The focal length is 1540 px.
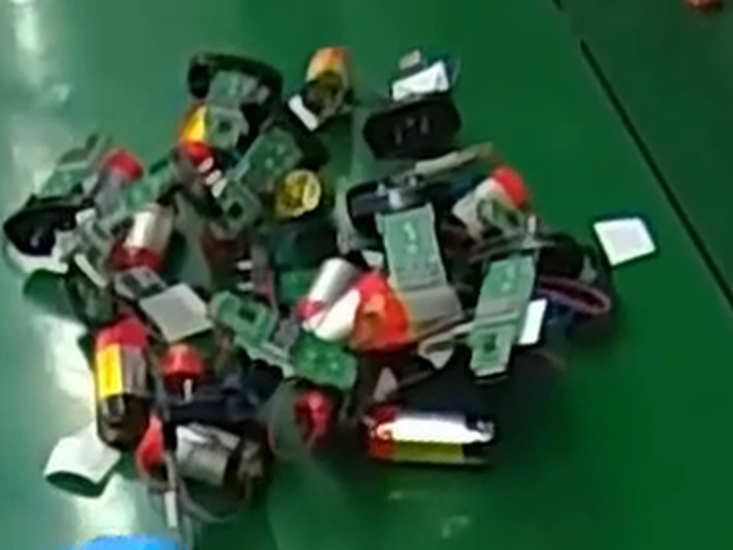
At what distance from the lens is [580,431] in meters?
0.479

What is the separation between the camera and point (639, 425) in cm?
47.9

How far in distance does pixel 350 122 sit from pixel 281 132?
0.047 m

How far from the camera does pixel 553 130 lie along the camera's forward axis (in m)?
0.554

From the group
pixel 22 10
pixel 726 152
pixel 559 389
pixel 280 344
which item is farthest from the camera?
pixel 22 10

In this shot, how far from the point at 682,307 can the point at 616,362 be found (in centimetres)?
3.0

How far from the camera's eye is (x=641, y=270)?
499 mm

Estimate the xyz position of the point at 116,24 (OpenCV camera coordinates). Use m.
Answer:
(-0.099, -0.099, 0.631)

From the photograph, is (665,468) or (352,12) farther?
(352,12)

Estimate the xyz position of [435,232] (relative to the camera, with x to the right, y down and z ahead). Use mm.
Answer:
(21, -13, 467)

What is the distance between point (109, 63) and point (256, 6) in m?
0.063

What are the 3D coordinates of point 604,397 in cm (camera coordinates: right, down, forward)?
(7.4, 3.8, 47.6)

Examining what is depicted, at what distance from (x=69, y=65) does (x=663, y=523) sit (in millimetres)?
297

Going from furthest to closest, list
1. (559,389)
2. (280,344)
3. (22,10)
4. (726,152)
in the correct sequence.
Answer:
(22,10)
(726,152)
(559,389)
(280,344)

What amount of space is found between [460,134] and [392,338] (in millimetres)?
121

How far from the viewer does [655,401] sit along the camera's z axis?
0.476 meters

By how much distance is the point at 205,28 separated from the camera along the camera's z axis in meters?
0.624

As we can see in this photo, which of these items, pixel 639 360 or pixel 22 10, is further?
pixel 22 10

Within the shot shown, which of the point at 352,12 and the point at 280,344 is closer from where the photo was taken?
the point at 280,344

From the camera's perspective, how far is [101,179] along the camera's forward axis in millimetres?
521

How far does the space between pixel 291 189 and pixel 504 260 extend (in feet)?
0.288

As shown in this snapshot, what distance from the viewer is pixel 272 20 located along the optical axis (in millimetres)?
625

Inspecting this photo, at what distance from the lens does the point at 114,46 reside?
0.624m
